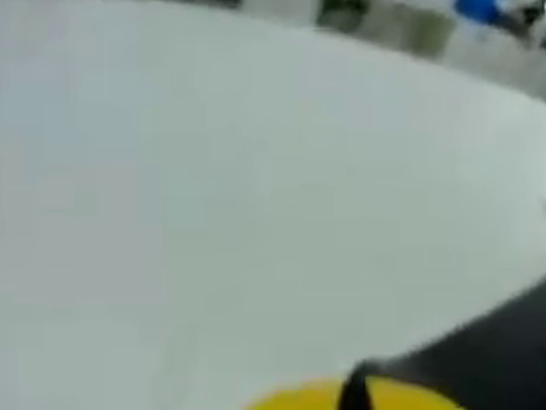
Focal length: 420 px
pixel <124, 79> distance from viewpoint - 56.0 centimetres.
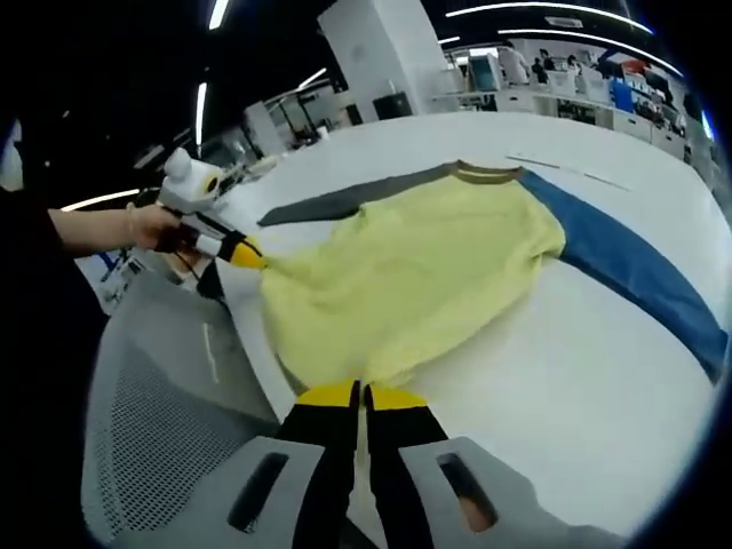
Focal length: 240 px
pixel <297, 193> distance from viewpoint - 63.2 centimetres.
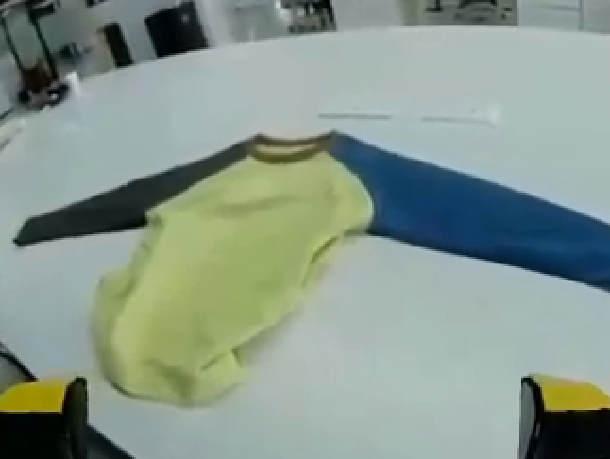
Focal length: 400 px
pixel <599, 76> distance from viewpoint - 58.3 centimetres.
